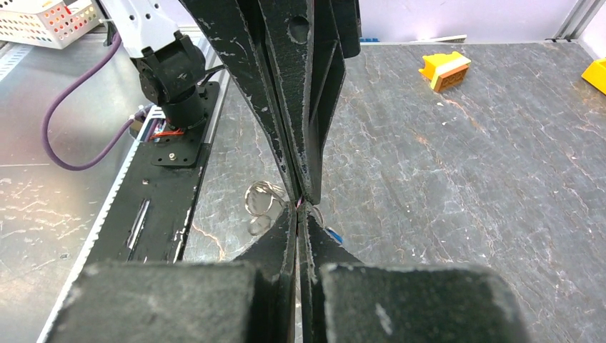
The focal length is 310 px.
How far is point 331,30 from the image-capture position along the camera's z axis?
0.14 meters

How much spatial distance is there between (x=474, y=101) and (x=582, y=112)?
0.17 meters

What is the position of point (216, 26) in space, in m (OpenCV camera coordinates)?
(-0.031, -0.053, 0.111)

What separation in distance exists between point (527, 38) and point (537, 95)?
258 mm

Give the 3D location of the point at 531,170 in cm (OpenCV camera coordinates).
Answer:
(33.2, -0.3, 44.3)

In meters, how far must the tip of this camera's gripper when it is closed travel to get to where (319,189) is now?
0.01

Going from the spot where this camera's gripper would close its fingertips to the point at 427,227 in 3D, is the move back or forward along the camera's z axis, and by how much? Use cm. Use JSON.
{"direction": "forward", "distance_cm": 24.7}

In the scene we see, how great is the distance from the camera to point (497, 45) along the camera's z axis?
2.064 ft

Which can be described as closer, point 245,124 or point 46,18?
point 245,124

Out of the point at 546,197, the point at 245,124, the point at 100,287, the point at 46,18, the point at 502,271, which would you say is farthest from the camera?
the point at 46,18

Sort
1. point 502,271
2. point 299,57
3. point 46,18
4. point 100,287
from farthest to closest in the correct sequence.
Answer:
point 46,18 → point 502,271 → point 299,57 → point 100,287

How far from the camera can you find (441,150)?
0.47 metres

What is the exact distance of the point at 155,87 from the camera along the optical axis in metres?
0.41

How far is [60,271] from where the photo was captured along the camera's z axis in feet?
1.24

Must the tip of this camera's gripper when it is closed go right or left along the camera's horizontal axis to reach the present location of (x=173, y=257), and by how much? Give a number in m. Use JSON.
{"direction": "left", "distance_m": 0.159}

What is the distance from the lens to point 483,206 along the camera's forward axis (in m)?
0.41

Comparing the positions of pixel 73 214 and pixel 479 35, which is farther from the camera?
pixel 479 35

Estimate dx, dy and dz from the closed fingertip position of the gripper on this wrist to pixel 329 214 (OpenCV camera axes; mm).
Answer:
(39, 39, 265)

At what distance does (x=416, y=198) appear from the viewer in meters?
0.42

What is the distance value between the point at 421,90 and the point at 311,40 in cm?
50.1

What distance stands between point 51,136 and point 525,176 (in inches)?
29.60

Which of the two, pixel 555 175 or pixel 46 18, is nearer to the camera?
pixel 555 175

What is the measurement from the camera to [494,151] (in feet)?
1.53

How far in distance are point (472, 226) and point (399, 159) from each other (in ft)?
0.44

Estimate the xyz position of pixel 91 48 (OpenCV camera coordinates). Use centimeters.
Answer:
(-46.8, -27.6, 68.0)

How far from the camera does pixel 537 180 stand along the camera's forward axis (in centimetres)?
43.2

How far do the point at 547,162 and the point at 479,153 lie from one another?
95mm
